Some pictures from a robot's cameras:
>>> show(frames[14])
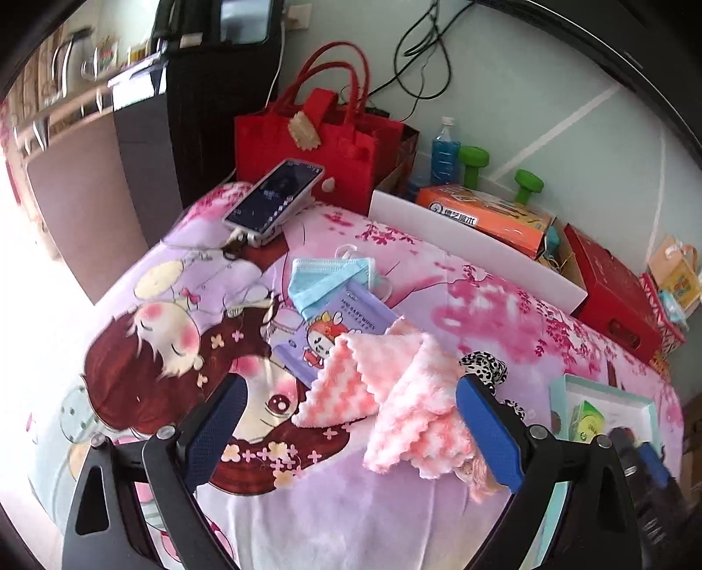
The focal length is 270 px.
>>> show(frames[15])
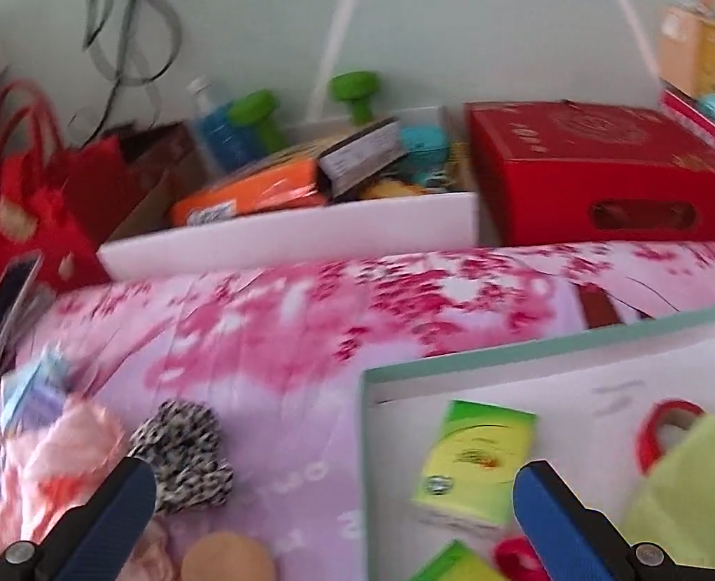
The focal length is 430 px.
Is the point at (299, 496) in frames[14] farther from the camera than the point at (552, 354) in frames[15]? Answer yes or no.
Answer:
No.
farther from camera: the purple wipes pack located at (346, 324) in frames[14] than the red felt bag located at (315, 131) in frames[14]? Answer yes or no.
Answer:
No.
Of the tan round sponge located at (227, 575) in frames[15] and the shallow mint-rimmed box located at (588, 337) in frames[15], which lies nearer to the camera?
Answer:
The tan round sponge.
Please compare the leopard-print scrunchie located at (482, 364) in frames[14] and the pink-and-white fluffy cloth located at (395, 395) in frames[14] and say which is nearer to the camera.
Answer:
The pink-and-white fluffy cloth.
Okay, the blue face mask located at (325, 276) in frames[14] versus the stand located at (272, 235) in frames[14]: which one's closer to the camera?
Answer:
The blue face mask.
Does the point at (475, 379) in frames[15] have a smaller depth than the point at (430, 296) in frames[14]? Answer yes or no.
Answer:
Yes.
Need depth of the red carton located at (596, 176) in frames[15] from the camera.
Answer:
Approximately 0.394 metres.
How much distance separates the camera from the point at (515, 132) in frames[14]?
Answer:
Approximately 0.452 metres.
